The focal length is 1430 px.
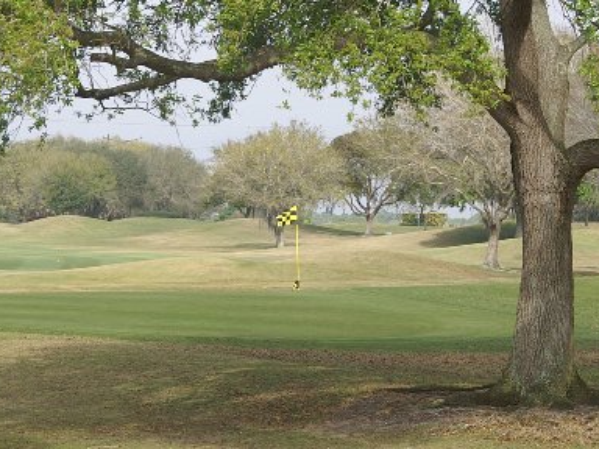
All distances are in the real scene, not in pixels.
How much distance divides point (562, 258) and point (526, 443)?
7.84ft

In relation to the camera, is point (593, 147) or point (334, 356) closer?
point (593, 147)

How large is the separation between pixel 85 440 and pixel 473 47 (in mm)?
5084

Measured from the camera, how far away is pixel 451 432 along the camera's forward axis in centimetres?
1331

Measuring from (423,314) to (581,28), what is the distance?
70.4 feet

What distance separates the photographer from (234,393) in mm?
16811

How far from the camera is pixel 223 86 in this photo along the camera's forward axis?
57.5 feet

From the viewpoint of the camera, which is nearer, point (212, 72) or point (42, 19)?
point (42, 19)

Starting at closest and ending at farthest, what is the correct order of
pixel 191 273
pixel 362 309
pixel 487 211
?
1. pixel 362 309
2. pixel 191 273
3. pixel 487 211

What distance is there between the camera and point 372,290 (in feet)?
148

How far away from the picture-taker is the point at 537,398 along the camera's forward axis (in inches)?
567

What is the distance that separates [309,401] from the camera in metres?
15.7

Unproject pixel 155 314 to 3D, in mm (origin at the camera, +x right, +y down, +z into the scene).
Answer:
(-3152, 1959, 31157)

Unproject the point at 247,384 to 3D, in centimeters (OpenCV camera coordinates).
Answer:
(-64, 195, 1748)

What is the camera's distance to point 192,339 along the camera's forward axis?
24375 mm

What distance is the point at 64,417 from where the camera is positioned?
50.0 feet

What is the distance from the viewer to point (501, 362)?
21.8 meters

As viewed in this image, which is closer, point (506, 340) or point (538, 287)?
point (538, 287)

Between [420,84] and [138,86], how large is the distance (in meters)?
4.71

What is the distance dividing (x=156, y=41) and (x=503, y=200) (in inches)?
2302

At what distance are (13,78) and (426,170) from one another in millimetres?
54785

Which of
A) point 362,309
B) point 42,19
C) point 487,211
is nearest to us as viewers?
point 42,19

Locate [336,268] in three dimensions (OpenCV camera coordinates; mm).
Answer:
(1469, 1796, 58008)
